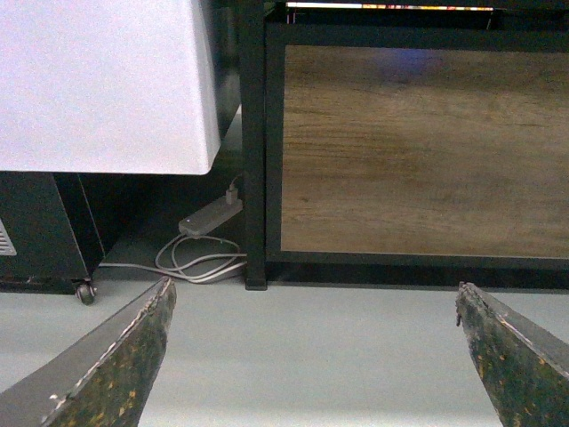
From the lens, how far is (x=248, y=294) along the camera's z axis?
2.631 ft

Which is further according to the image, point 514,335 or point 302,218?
point 302,218

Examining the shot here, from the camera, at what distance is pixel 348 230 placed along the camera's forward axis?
0.737m

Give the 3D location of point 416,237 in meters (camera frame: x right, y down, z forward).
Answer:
(0.275, 0.042, 0.735)

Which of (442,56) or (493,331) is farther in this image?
(442,56)

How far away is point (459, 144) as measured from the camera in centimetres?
62.3

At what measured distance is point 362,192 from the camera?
684mm

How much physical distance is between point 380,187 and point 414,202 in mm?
78

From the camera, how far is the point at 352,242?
0.752 metres

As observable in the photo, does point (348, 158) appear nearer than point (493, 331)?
No

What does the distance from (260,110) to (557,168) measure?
55.1 centimetres

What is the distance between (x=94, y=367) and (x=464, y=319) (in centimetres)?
9.0

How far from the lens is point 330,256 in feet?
2.559

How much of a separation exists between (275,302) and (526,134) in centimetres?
57.8

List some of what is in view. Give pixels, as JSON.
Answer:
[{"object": "white cabinet", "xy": [102, 84]}]

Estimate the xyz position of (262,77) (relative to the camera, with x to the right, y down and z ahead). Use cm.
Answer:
(-3.4, -22.0, 56.1)

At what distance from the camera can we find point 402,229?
72.7 centimetres

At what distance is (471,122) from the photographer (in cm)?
60.1
